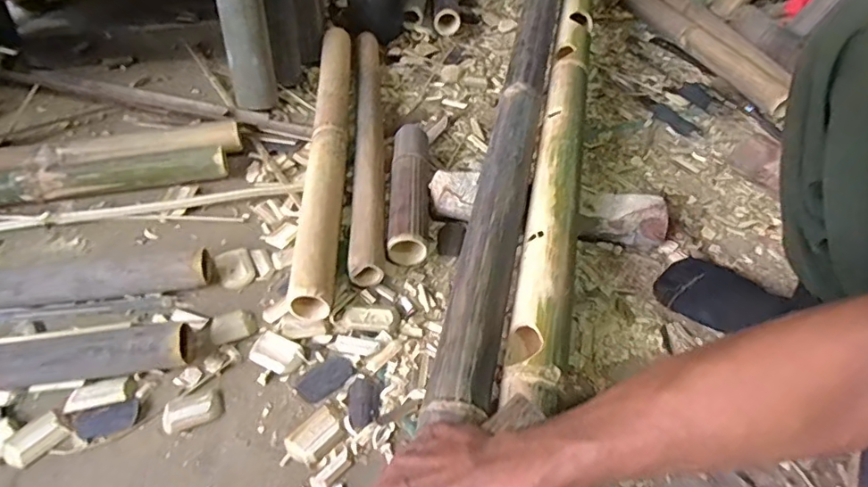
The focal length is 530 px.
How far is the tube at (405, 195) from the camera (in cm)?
78.4
